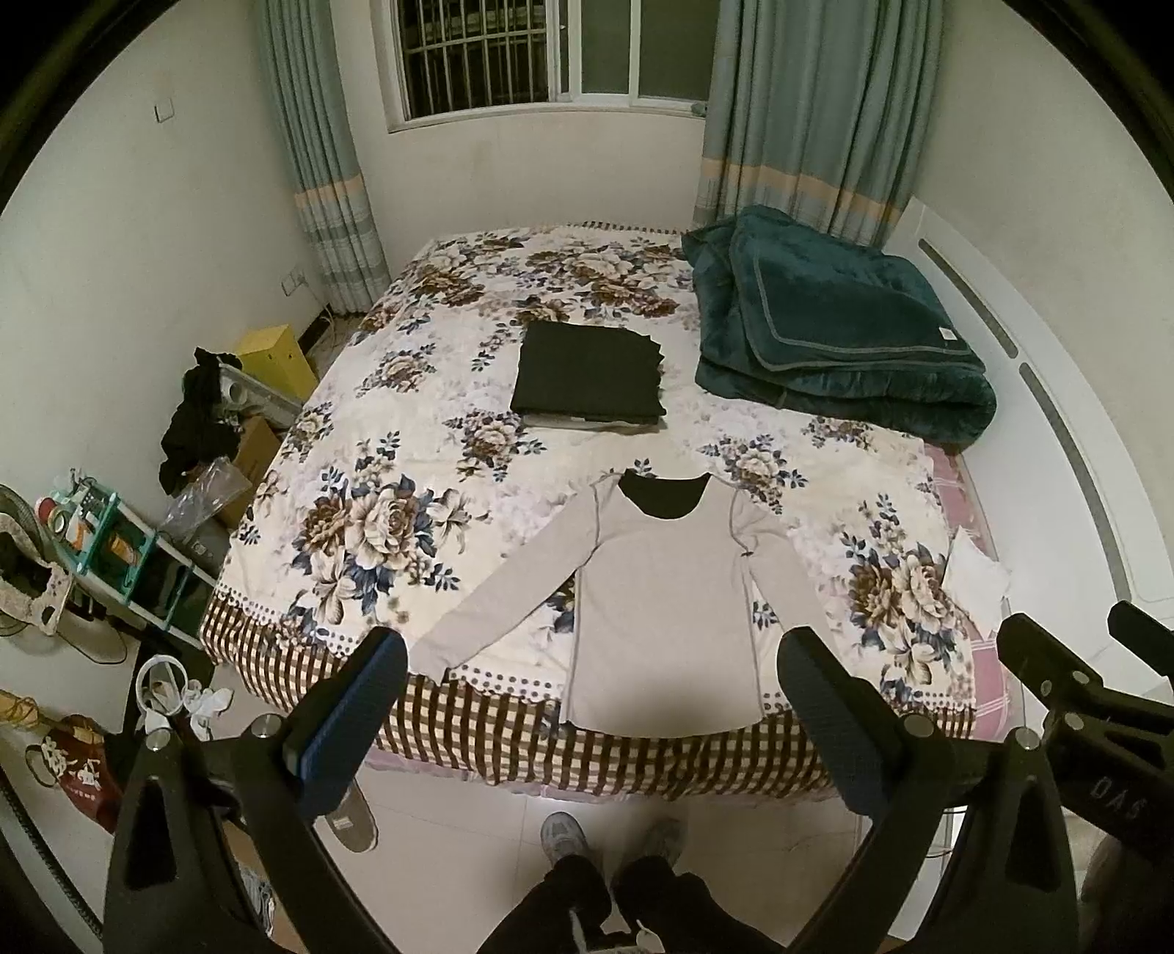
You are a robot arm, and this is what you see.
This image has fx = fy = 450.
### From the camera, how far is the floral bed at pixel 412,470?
0.836 meters

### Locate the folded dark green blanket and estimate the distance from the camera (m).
838,345, 0.872 meters

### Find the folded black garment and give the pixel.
587,375

